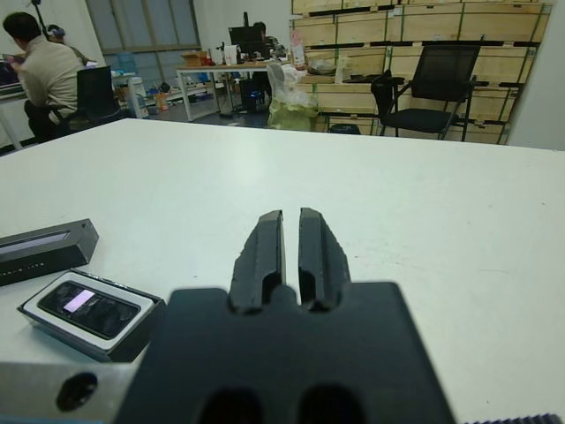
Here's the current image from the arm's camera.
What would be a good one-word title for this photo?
Workspace

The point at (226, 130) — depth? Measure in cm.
67.1 cm

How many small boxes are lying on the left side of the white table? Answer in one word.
Two

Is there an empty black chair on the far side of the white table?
Yes, an empty black chair stands beyond the table on the right.

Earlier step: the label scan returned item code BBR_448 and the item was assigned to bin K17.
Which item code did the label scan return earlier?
The label scan returned item code BBR_448.

